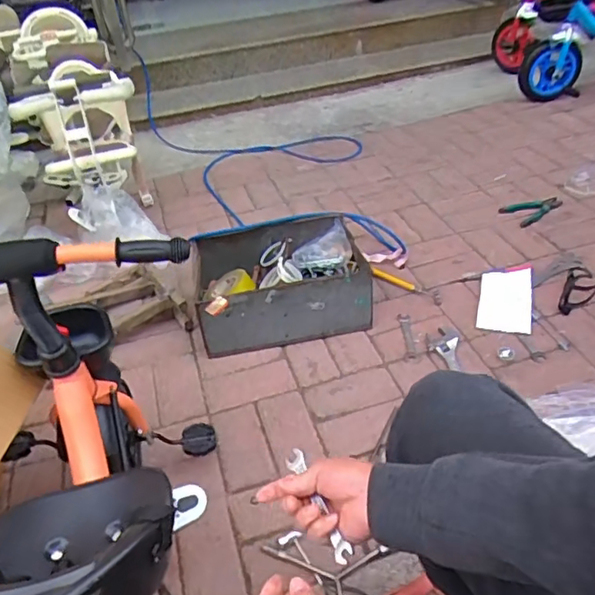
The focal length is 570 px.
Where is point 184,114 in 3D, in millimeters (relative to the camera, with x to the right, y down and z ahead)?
(-428, -692, 2119)

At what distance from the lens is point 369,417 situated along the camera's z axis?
1.152 m

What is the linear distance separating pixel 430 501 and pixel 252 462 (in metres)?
0.667

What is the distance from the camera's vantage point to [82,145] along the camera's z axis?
4.745 ft

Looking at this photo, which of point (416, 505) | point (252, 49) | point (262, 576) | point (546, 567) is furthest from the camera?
point (252, 49)

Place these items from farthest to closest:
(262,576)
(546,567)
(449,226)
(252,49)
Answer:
(252,49) > (449,226) > (262,576) > (546,567)

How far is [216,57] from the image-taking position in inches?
86.25

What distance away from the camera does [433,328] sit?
51.29 inches

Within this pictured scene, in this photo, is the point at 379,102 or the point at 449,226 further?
the point at 379,102

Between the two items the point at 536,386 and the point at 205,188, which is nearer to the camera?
the point at 536,386

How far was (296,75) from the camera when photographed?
236.5cm

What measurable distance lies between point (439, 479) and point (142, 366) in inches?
36.75

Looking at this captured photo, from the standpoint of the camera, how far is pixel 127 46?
6.879 feet

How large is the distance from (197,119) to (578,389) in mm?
1618

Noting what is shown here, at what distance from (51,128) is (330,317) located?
90.3 cm

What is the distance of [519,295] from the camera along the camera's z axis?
4.488ft

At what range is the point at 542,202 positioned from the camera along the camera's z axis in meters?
1.608

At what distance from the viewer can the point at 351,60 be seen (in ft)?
7.744

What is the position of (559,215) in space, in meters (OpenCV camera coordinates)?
(0.712, -0.225, 1.564)

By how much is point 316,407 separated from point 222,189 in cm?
94.3

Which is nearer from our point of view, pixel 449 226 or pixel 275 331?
pixel 275 331

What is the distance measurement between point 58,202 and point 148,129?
0.428 metres

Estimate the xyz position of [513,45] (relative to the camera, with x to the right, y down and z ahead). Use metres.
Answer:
(0.825, -0.965, 2.181)
